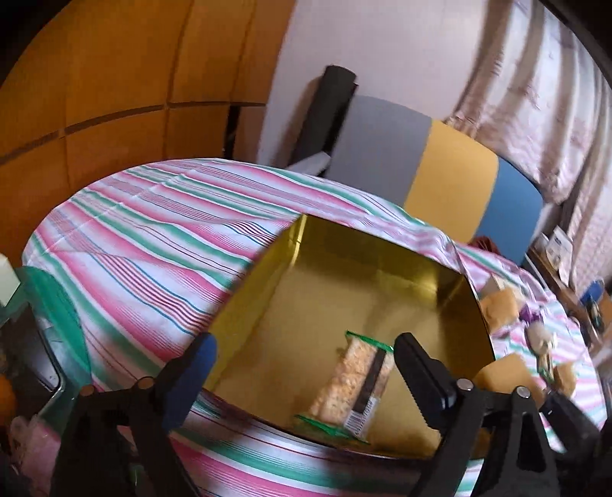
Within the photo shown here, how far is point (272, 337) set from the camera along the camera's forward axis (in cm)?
22.5

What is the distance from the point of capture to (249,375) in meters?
0.188

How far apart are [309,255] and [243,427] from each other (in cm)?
24.6

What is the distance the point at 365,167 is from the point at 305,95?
1.995ft

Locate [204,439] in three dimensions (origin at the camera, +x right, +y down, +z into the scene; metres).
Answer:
(-0.076, 0.132, 0.132)

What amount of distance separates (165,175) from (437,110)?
1269 millimetres

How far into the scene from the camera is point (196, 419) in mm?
142

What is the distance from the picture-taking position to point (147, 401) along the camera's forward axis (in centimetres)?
5.6

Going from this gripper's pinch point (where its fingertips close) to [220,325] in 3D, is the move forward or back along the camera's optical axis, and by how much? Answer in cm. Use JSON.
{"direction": "forward", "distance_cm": 4.6}

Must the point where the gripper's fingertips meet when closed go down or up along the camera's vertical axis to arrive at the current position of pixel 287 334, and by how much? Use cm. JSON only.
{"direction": "down", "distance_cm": 3.3}

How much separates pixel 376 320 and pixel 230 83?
3.534ft

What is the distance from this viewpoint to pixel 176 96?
0.549 meters

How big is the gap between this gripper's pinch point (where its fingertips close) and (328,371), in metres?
0.104

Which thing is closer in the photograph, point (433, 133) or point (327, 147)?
point (433, 133)

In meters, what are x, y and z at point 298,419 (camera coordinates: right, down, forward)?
(-0.005, 0.126, 0.165)

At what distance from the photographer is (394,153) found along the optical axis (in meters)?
0.877

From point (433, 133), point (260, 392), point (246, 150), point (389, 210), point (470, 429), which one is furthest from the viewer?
point (246, 150)

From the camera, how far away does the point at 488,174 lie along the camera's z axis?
76.6 centimetres

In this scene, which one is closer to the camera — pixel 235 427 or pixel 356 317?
pixel 235 427

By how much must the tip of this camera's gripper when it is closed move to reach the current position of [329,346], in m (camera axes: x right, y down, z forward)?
(0.026, 0.046, 0.099)

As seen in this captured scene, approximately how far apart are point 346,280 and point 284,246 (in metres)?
0.095

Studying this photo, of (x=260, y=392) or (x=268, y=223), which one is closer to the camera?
(x=260, y=392)

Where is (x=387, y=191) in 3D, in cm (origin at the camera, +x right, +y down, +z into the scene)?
(36.2, -33.0, 94.3)

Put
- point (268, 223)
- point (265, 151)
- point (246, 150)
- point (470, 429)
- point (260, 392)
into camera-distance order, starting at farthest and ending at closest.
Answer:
point (265, 151) > point (246, 150) > point (268, 223) > point (260, 392) > point (470, 429)

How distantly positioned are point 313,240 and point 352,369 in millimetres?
215

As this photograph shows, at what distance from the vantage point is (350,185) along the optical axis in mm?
986

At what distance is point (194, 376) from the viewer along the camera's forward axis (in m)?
0.081
